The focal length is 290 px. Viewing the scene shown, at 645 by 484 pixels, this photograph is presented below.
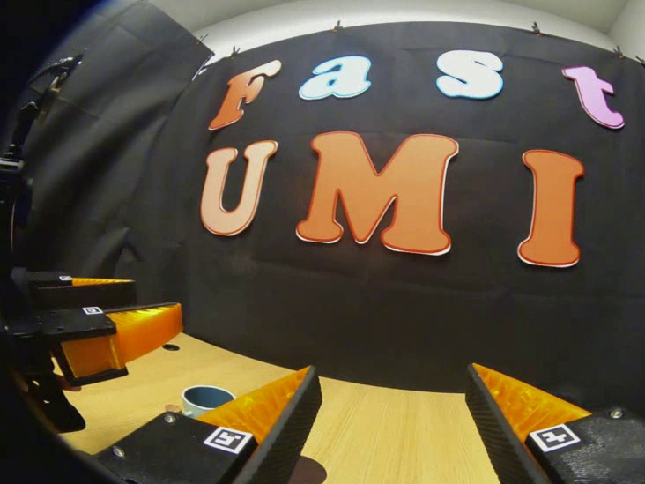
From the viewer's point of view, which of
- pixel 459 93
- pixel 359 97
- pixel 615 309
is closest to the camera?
pixel 615 309

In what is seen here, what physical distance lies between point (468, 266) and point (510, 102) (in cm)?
51.5

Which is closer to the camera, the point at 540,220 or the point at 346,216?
the point at 540,220

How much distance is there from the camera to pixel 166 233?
0.947m

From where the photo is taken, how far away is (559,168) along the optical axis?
454 mm

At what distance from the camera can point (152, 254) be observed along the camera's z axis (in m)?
0.971

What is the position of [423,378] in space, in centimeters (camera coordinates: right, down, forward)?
(20.7, 34.7, 53.2)

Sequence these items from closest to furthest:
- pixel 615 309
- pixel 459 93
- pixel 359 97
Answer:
pixel 615 309 < pixel 459 93 < pixel 359 97

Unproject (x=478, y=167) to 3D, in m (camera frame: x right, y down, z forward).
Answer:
(0.343, -0.198, 0.546)

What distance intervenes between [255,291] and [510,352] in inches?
25.52

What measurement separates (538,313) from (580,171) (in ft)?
1.297

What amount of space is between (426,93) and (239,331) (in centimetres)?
91.0

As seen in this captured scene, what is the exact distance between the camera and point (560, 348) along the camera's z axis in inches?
16.00

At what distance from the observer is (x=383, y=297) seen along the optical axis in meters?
0.601

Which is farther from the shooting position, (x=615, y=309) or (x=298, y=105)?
(x=298, y=105)

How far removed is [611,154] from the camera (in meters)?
0.387

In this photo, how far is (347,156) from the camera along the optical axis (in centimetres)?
69.2

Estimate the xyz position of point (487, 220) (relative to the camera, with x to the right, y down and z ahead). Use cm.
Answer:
(34.5, -5.4, 52.2)

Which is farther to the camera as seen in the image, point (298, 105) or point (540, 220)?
point (298, 105)

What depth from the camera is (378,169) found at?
0.652m

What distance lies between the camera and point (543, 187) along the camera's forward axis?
1.541ft

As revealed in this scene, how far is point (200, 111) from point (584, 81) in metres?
1.446

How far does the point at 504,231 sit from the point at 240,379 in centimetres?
67.7
